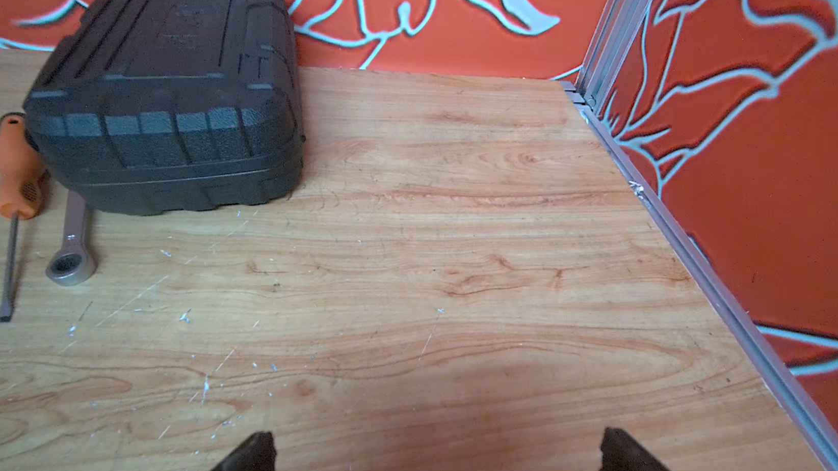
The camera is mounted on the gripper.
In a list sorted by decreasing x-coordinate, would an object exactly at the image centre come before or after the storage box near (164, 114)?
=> before
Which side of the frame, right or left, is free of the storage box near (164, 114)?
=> right
